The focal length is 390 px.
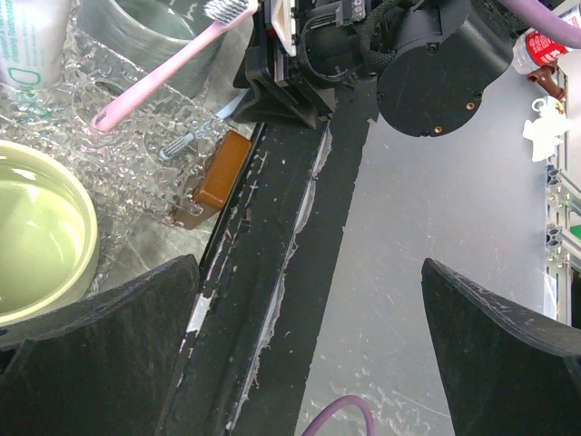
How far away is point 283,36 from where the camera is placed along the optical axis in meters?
0.247

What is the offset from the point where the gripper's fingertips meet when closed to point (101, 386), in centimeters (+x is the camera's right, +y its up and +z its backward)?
(-4.9, -1.9, 6.0)

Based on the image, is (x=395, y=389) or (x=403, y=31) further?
(x=395, y=389)

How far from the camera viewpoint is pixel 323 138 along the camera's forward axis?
42.0 centimetres

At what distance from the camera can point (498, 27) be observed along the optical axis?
0.592 ft

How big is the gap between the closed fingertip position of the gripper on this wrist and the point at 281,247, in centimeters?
22.2

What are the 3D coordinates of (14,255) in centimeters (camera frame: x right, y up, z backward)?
(-18.1, -2.5, -27.3)

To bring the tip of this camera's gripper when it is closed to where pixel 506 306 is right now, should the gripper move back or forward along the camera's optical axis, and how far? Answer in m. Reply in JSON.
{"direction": "back", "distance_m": 0.058}

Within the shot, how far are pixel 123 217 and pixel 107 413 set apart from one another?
240 mm

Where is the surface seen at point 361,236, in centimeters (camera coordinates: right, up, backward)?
(7.7, -2.0, -41.8)

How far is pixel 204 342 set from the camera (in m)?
0.318

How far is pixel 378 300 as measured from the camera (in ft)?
1.340

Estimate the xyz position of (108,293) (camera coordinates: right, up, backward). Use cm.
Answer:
(-4.7, -2.0, -10.6)

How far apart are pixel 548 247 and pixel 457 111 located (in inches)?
21.22

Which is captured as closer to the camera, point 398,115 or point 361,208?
point 398,115

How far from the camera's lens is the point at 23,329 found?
83 mm

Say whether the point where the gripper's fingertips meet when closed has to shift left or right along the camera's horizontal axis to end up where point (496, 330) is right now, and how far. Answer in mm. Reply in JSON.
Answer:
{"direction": "right", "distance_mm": 38}

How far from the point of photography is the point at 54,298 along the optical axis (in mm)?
201

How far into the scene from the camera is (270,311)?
13.69 inches

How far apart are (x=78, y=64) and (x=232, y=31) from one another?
0.609 ft

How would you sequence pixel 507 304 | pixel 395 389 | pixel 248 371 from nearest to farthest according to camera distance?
pixel 507 304 < pixel 248 371 < pixel 395 389

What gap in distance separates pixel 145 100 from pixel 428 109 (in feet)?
0.625

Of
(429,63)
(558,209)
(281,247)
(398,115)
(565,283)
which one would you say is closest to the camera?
(429,63)

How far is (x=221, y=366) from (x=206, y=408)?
32 millimetres

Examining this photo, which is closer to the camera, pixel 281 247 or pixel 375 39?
pixel 375 39

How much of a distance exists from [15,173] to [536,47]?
30.04 inches

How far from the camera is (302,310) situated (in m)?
0.362
